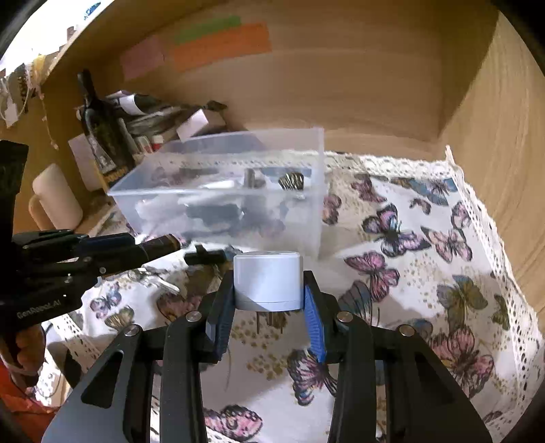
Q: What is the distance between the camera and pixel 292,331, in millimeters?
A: 147 mm
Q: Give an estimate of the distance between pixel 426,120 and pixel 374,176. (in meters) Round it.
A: 0.18 m
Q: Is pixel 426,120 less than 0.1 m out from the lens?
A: Nope
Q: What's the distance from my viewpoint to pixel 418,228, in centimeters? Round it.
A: 20 cm
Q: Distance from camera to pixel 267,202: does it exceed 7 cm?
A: Yep
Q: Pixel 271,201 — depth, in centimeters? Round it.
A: 16 cm
